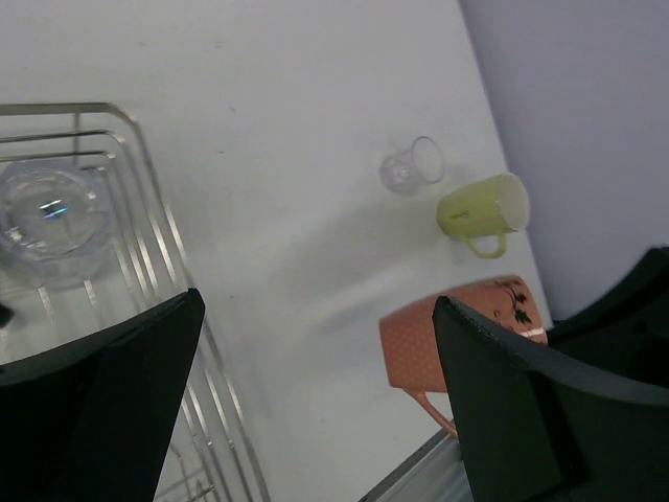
### Is pixel (136, 179) nearer the camera than pixel (349, 28), or is it the reverse? Tell me briefly.
Should be pixel (136, 179).

### How far does the camera sit from pixel (205, 409), in metres? Tell me briefly.
Maybe 0.394 m.

### Does the camera see pixel (216, 58) from a shorter distance than pixel (550, 339)?
no

### Find the depth of pixel (340, 367). In metres, please. Tell me briefly.
0.493 m from the camera.

### Give me the depth of pixel (576, 320). In metres, please. Answer in a sentence.
Pixel (576, 320) sits about 0.257 m away.

